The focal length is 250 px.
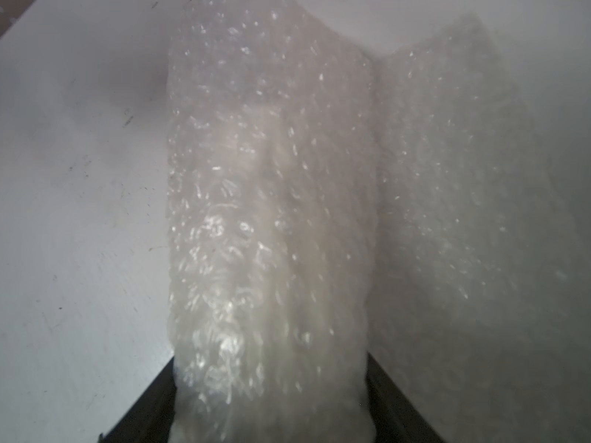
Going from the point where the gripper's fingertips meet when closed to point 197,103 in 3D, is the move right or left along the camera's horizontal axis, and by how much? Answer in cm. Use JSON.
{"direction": "left", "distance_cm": 2.2}

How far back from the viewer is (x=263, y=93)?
0.073m

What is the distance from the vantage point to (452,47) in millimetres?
144

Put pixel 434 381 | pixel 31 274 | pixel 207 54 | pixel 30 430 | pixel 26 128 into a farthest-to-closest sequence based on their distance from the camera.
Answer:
pixel 26 128 > pixel 31 274 > pixel 30 430 > pixel 434 381 > pixel 207 54

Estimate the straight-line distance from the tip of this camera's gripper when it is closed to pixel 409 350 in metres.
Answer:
0.059

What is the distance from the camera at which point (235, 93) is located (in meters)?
0.073

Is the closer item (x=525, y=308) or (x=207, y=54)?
(x=207, y=54)

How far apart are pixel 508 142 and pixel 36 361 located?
0.286 metres

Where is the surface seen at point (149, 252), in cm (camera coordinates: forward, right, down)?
(14.6, -9.1, 1.8)

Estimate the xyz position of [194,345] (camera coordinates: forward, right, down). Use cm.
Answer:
(6.3, -2.7, 3.0)

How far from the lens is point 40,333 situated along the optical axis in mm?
145

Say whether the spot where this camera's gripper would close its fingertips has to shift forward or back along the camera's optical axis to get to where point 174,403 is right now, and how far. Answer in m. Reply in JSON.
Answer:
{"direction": "back", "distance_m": 0.025}

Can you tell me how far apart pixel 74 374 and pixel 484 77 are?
0.272 meters

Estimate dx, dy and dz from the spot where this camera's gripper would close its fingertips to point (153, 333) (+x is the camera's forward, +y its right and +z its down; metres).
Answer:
(0.038, -0.071, 0.009)

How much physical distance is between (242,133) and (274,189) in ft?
0.060

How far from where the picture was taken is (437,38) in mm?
147

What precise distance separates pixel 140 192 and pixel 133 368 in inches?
3.92

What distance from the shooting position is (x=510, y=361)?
106 millimetres

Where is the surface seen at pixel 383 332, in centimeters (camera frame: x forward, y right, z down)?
(11.5, 3.9, 4.6)

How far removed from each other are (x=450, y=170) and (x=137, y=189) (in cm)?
18.5

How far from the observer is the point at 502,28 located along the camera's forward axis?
142 mm

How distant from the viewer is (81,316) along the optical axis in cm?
14.3

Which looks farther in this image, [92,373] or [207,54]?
[92,373]

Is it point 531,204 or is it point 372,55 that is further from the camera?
point 372,55

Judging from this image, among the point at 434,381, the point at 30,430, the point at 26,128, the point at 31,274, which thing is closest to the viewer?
the point at 434,381

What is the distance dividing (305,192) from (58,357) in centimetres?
18.4

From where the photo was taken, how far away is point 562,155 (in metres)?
0.121
